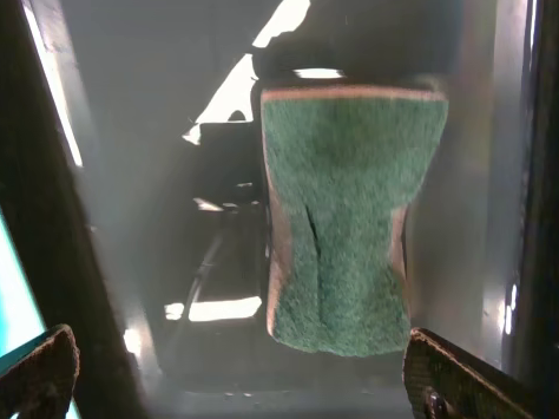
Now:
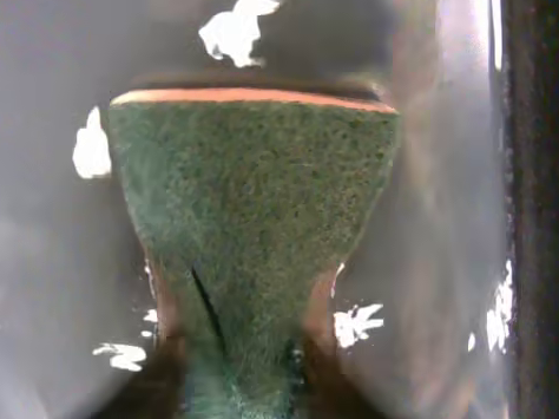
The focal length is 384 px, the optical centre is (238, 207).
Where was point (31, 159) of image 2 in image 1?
[196, 146]
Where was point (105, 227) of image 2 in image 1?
[236, 196]
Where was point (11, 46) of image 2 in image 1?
[197, 73]
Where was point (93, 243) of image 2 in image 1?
[226, 206]
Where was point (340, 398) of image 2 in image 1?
on the gripper
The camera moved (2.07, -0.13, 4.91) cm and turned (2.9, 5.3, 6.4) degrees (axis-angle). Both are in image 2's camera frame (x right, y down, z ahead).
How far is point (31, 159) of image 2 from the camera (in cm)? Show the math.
Match in image 1: (196, 146)
Lens distortion: small
Without the rotation = (196, 146) rotated by (-2.9, -5.3, -6.4) degrees = (154, 172)
Disparity in x = 154 - 31 = 123 px
Pixels from centre = 154 - 238 = -84 px
Depth = (focal length · move right - pixels from centre · move ahead) / disparity = (384 · 2.07 - (-84) · 4.91) / 123 = (794.88 - (-412.44)) / 123 = 1207.32 / 123 = 9.8 cm
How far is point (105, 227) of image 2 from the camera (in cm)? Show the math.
Match in image 1: (236, 196)
Lens distortion: small
Without the rotation = (236, 196) rotated by (-2.9, -5.3, -6.4) degrees = (200, 218)
Disparity in x = 200 - 105 = 95 px
Pixels from centre = 200 - 238 = -38 px
Depth = (focal length · move right - pixels from centre · move ahead) / disparity = (384 · 2.07 - (-38) · 4.91) / 95 = (794.88 - (-186.58)) / 95 = 981.46 / 95 = 10.3 cm
